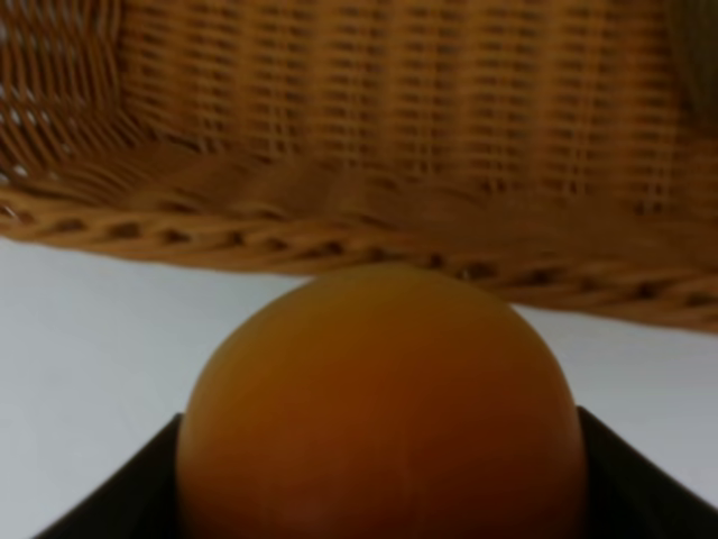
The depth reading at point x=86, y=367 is 25.3 centimetres.
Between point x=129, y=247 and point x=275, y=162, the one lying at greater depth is point x=275, y=162.
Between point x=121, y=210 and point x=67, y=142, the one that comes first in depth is point x=121, y=210.
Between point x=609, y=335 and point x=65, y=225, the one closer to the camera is point x=65, y=225.
